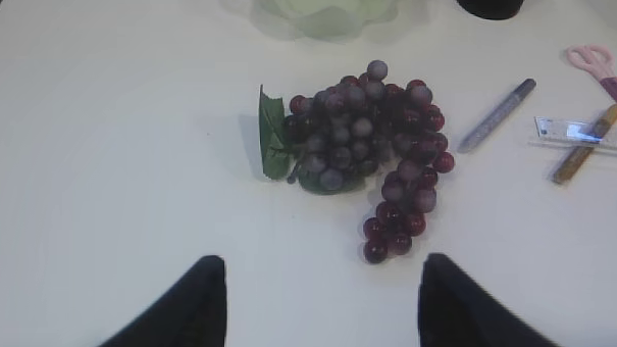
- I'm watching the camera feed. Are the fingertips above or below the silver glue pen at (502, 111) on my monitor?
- In the image, the fingertips are below the silver glue pen at (502, 111).
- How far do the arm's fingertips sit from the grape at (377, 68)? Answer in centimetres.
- My estimate: 33.5 centimetres.
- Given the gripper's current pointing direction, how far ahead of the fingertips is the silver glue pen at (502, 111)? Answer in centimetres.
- Roughly 37.1 centimetres ahead of the tips.
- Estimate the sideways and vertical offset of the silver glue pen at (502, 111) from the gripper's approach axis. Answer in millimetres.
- Go 178 millimetres right and 62 millimetres down.
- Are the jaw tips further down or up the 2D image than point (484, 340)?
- In the 2D image, the jaw tips appear further up.
